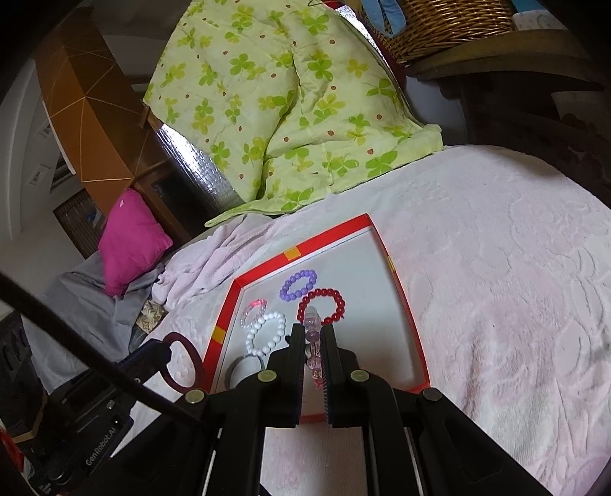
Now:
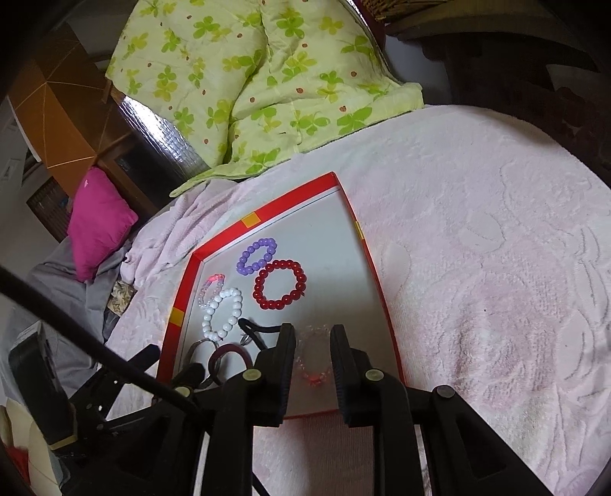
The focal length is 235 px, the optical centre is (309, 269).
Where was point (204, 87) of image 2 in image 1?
[240, 123]
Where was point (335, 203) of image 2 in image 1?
[369, 240]
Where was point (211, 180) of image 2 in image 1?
[247, 214]
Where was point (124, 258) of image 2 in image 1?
[157, 280]
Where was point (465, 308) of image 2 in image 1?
[476, 324]
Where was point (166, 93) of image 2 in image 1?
[204, 126]
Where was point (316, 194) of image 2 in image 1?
[351, 232]
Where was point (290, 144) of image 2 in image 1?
[322, 184]
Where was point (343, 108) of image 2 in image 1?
[370, 150]
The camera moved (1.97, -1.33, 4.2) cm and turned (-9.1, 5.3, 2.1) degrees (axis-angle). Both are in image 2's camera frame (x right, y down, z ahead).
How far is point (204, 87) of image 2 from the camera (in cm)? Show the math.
In image 1: (240, 123)
Lens distortion: too large to triangulate
Estimated depth ≈ 54.8 cm
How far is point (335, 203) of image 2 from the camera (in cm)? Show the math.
In image 1: (369, 240)
Lens distortion: small
With the camera's turn undone = (369, 240) rotated by (9.1, -5.3, -2.1) degrees = (346, 200)
Disparity in x = 346 − 335 = 11 px
Pixels from centre = 346 − 309 = 37 px
Depth = (focal length × move right − pixels from centre × move ahead) / disparity = (235 × 1.97 − 37 × 4.2) / 11 = (462.95 − 155.4) / 11 = 307.55 / 11 = 28.0 cm
